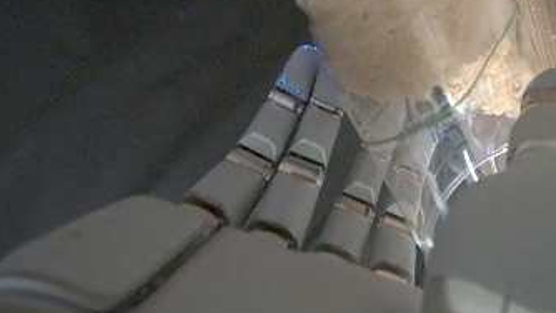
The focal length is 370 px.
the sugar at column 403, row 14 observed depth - 9.1 cm.
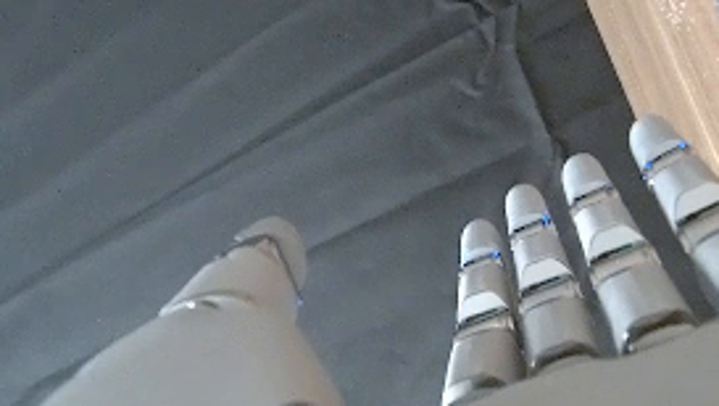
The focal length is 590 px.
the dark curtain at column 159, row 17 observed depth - 62.9 cm.
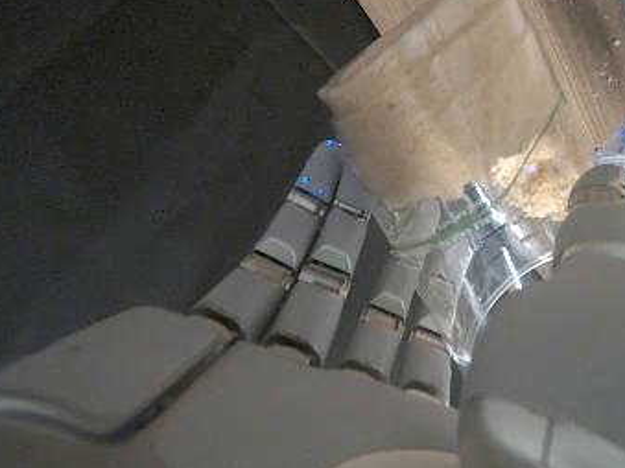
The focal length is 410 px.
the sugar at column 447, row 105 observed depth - 9.2 cm.
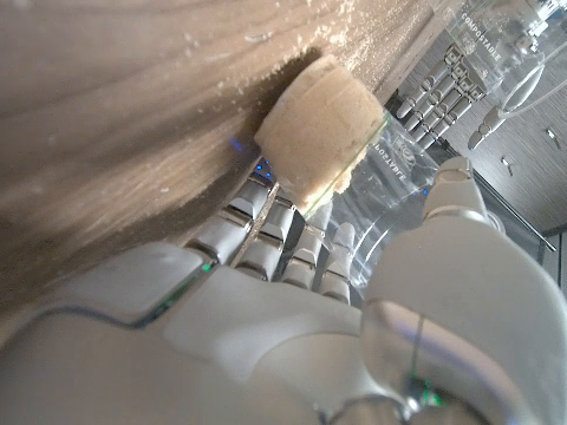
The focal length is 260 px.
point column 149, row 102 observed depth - 7.5 cm.
